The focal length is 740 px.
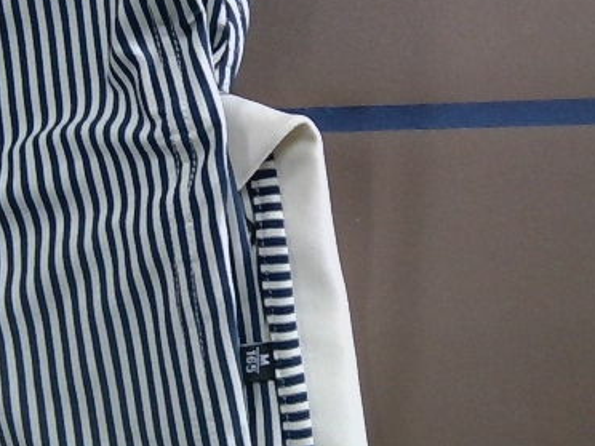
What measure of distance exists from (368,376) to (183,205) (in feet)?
0.324

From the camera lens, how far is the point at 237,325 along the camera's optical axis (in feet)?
0.911

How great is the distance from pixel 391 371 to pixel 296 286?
5.1cm

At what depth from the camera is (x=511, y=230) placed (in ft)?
0.940

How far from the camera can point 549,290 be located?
286 millimetres

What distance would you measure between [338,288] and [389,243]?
0.028 meters

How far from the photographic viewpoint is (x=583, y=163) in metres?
0.285

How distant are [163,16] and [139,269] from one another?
93 millimetres

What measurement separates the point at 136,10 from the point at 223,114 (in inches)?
1.92

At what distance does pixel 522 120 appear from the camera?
11.25 inches

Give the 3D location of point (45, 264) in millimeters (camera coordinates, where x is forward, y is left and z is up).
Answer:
(276, 95, -16)

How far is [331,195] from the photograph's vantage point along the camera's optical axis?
28.7 centimetres

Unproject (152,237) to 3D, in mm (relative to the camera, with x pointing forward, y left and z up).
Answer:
(268, 53, -5)

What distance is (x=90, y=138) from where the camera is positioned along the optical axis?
0.898 feet

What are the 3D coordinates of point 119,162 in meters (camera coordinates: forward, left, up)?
(0.276, 0.067, 0.023)

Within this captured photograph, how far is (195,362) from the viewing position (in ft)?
0.902

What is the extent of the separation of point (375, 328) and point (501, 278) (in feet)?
0.171

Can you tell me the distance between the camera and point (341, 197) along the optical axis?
11.31 inches
